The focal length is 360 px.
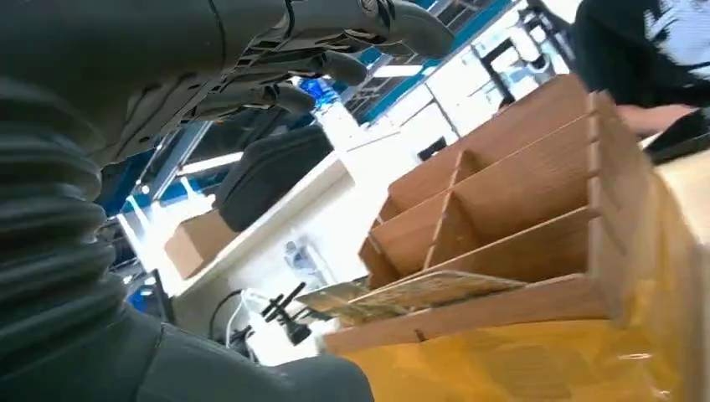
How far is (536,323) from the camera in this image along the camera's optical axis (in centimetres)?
15.0

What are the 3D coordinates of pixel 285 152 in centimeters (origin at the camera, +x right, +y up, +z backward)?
(-15.2, 10.9, -70.5)

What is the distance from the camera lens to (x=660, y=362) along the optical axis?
12.7 centimetres

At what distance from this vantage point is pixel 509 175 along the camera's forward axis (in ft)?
0.770

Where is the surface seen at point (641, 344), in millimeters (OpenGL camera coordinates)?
(99, -49, -127)

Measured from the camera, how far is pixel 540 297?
5.72 inches

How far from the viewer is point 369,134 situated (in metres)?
0.666

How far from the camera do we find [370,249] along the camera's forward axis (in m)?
0.332

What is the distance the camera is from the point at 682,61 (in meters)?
0.792

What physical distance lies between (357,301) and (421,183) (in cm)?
16.4

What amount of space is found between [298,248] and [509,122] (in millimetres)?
792

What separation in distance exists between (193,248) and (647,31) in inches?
47.22

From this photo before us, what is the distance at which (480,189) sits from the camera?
25.1 centimetres

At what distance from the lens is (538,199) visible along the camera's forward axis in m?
0.230

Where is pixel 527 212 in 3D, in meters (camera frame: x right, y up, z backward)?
(0.108, -0.003, -0.238)
